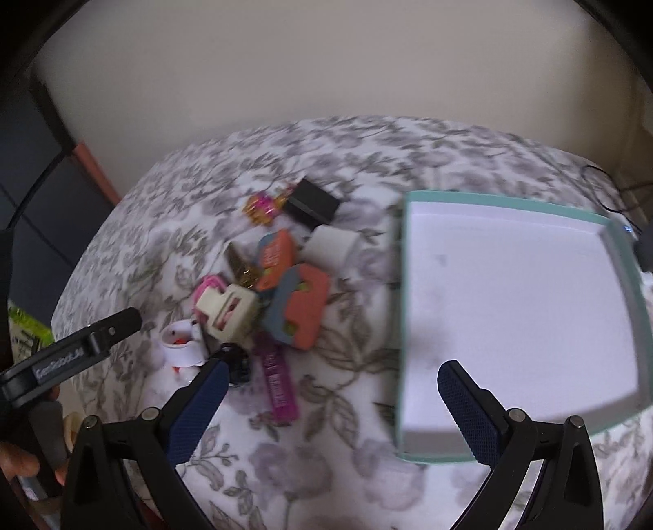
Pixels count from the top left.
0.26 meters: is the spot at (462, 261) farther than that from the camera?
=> No.
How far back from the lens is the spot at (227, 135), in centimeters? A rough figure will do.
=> Estimated at 53 centimeters.
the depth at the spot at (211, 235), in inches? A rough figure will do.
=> Around 12 inches.
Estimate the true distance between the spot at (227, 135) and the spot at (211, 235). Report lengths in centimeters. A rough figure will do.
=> About 41 centimeters apart.
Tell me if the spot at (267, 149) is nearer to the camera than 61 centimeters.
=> Yes.
